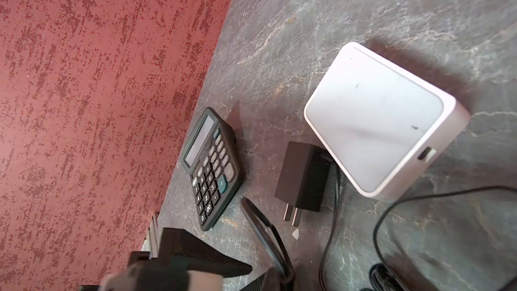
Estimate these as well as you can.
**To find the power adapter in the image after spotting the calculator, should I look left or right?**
right

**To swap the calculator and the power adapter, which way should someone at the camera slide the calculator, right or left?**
right

